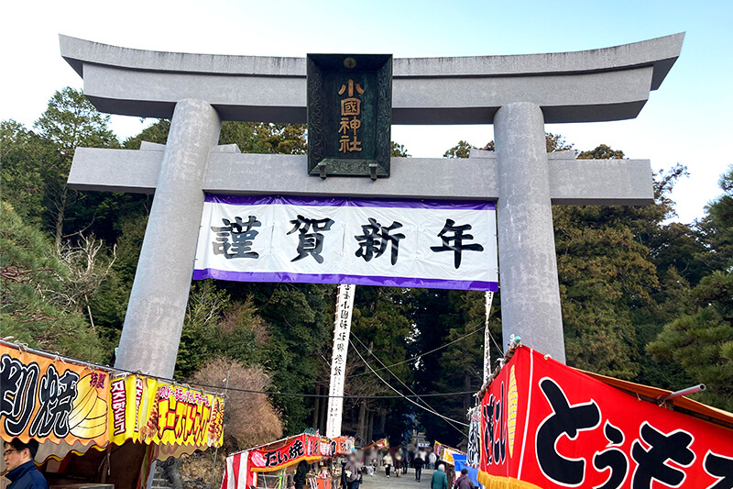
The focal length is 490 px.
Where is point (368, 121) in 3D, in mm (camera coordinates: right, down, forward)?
(40, -2149, 8617)

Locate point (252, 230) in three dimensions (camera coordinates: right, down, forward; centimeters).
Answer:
(-205, -25, 887)

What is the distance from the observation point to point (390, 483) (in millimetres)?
23531

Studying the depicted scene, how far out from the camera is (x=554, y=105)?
8586mm

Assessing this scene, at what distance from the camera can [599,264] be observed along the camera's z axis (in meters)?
26.0

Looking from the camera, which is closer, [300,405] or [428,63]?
[428,63]

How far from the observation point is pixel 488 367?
2234 centimetres

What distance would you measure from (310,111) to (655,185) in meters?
30.0

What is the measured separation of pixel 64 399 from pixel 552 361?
458 cm

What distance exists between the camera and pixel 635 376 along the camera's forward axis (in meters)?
24.6

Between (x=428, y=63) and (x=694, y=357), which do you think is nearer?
(x=694, y=357)

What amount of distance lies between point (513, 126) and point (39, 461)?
800 centimetres

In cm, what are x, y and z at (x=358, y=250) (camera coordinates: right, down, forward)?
(-14, 10, 860)

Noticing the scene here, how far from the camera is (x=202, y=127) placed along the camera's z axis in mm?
8953

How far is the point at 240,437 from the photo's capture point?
17.5 metres

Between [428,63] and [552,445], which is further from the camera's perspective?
[428,63]

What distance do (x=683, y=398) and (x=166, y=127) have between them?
28476 mm

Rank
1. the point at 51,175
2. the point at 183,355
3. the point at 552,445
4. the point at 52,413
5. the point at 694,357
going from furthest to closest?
the point at 51,175, the point at 183,355, the point at 694,357, the point at 52,413, the point at 552,445

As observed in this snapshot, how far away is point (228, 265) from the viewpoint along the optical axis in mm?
8688

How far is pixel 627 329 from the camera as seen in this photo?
26.2 meters

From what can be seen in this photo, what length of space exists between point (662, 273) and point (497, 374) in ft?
109

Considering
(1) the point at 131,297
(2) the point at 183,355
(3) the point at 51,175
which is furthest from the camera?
(3) the point at 51,175

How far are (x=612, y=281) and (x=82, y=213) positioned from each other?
90.6 feet
